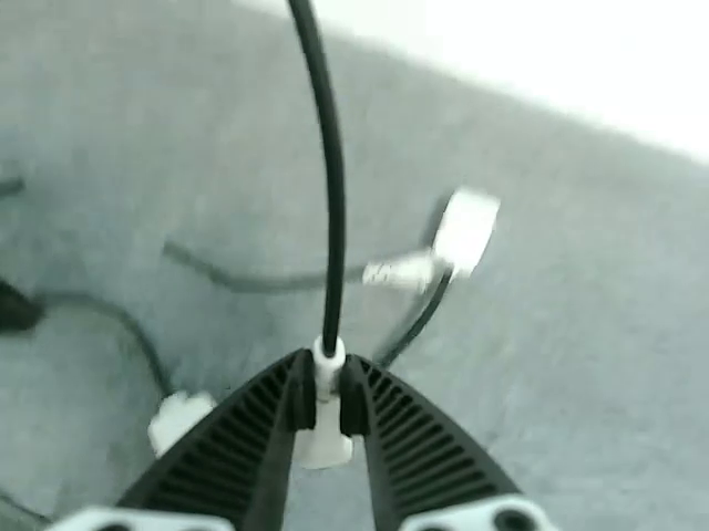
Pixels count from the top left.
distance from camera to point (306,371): 113 mm.
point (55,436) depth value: 238 mm.
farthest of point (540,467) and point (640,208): Point (640,208).
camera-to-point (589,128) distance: 403 mm.
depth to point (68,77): 387 mm.
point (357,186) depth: 349 mm.
